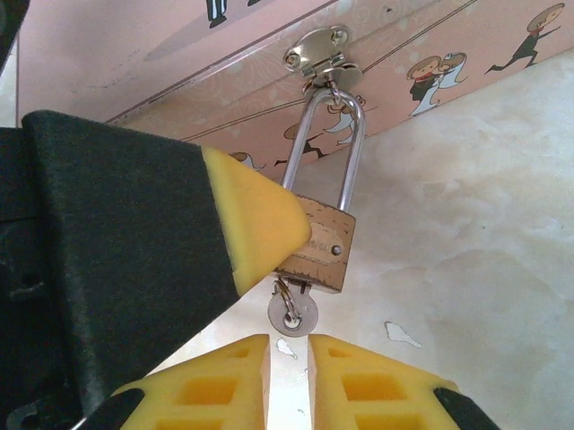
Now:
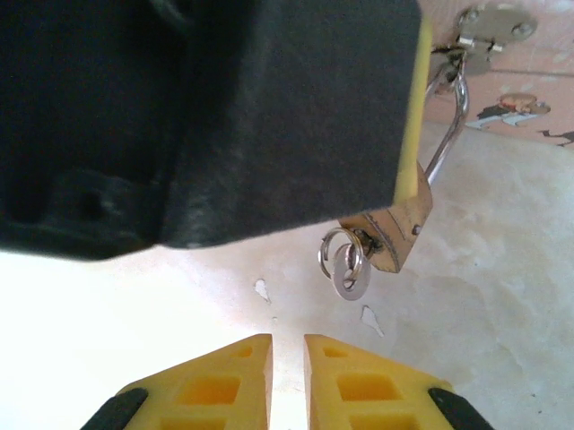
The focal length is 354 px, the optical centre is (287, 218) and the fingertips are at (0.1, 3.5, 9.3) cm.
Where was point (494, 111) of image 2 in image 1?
[422, 87]
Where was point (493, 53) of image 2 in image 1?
[344, 61]
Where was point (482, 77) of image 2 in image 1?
[366, 78]
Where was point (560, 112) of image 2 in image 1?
[478, 48]
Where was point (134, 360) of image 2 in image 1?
out of view
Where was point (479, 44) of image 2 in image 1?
[322, 66]
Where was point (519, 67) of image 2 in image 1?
[384, 51]
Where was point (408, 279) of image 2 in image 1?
[417, 275]
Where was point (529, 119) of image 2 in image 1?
[461, 71]
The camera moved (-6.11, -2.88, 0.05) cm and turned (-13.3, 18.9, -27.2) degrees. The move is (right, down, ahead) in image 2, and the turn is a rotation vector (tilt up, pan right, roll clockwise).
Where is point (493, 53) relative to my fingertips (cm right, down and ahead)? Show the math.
Match in image 1: (344, 61)
Lens distortion: small
With the camera's turn undone = (344, 61) rotated by (13.3, -18.9, 27.2) degrees = (323, -18)
Shift in x = 323 - 493 = -170 px
Pixels from centre = 323 - 287 = 36 px
Depth = (focal length * move right - pixels from centre * move ahead) / shift = (354 * (-6.11) - 36 * 0.05) / (-170) = (-2162.94 - 1.8) / (-170) = -2164.74 / (-170) = 12.7 cm
Right of the camera = (x - centre x) * depth / focal length = (493 - 287) * 12.7 / 354 = 7.4 cm
Down from the camera = (y - centre y) * depth / focal length = (53 - 218) * 12.7 / 354 = -5.9 cm
Offset = (right, down, depth) - fingertips = (7.4, -5.9, 12.7) - (0.1, 3.5, 9.3) = (7.3, -9.4, 3.4) cm
Between the fingers? no
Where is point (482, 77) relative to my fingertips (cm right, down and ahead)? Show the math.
Match in image 1: (366, 78)
Lens distortion: small
With the camera's turn undone = (366, 78) rotated by (13.3, -18.9, 27.2) degrees = (333, 14)
Shift in x = 333 - 482 = -149 px
Pixels from centre = 333 - 287 = 46 px
Depth = (focal length * move right - pixels from centre * move ahead) / shift = (354 * (-6.11) - 46 * 0.05) / (-149) = (-2162.94 - 2.3) / (-149) = -2165.24 / (-149) = 14.5 cm
Right of the camera ~ 8.1 cm
Down from the camera ~ -5.9 cm
Offset = (right, down, depth) - fingertips = (8.1, -5.9, 14.5) - (0.1, 3.5, 9.3) = (8.0, -9.4, 5.2) cm
Between the fingers? no
